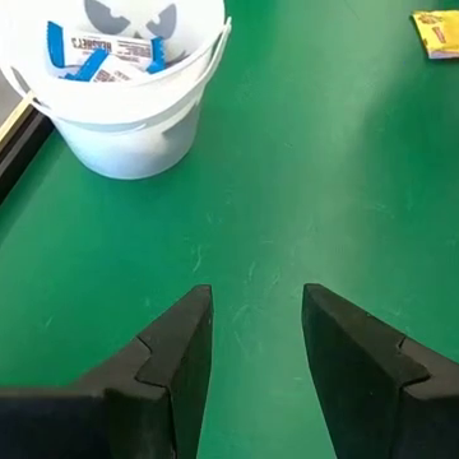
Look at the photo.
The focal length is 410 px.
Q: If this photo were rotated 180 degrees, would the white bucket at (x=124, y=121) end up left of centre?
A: No.
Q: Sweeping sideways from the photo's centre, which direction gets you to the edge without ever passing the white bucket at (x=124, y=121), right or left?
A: Right.
